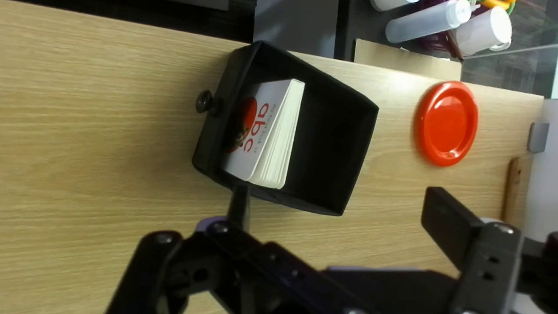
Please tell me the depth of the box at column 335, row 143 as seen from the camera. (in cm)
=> Somewhere near 40.6 centimeters.
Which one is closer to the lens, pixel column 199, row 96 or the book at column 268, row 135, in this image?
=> The book at column 268, row 135, it seems.
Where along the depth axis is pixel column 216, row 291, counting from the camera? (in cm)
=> Pixel column 216, row 291 sits about 11.5 centimeters away.
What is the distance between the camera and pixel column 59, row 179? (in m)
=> It's roughly 0.289 meters from the lens.
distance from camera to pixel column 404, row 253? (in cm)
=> Somewhere near 50.5 centimeters.
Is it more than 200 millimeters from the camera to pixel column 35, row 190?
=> Yes
